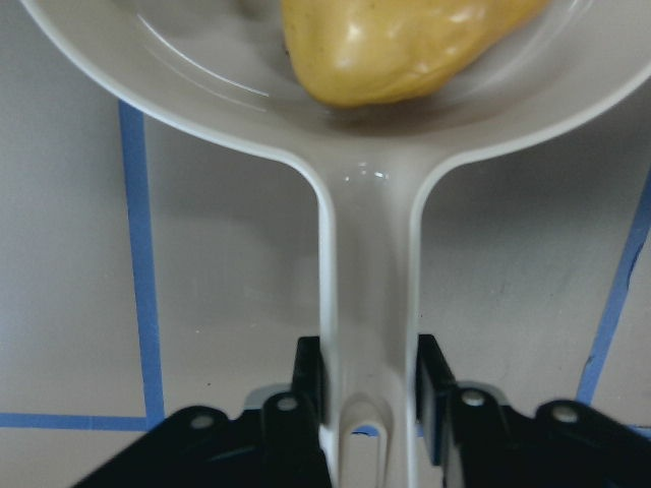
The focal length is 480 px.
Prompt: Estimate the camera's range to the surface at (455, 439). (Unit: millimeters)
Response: 94

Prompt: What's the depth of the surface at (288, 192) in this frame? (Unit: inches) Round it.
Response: 9

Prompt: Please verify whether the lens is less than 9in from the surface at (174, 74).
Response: yes

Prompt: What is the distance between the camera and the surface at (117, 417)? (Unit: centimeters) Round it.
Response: 26

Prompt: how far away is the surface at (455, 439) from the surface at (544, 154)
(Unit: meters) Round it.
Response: 0.16

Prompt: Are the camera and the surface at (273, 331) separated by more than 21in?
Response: no

